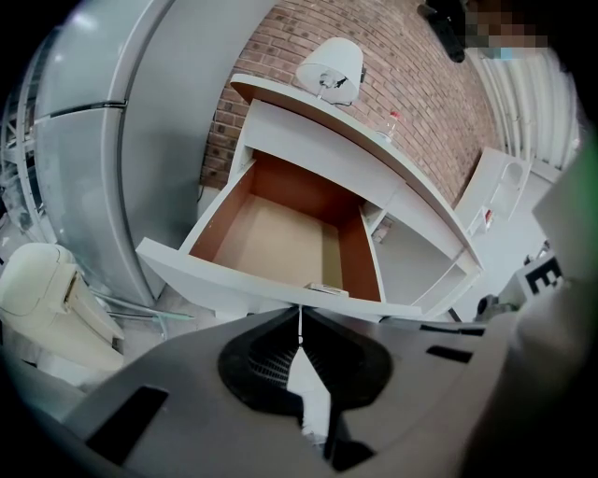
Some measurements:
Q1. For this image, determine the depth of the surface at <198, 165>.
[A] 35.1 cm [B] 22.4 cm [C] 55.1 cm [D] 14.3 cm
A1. [C]

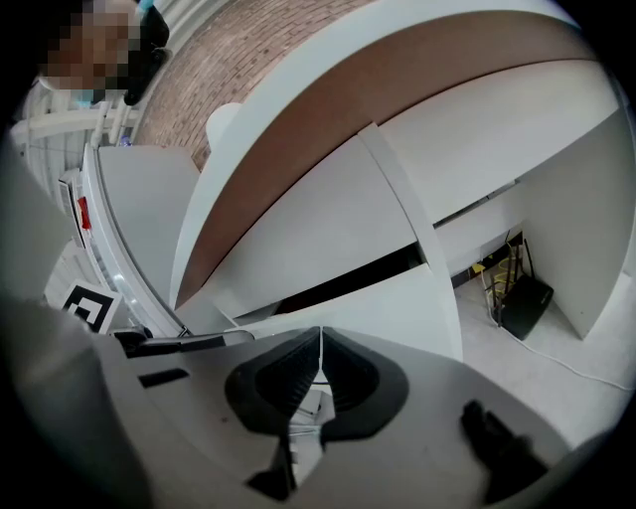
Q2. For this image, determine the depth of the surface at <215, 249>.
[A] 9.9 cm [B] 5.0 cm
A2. [A]

